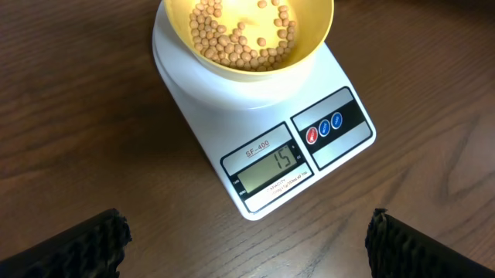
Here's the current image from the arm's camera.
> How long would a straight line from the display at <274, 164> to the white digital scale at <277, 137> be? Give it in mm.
24
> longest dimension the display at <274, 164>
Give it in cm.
5.2
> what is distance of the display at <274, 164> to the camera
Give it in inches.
8.6
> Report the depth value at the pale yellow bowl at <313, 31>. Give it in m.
0.193
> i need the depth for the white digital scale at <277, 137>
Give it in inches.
8.7
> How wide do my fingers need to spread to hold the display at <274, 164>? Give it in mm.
18
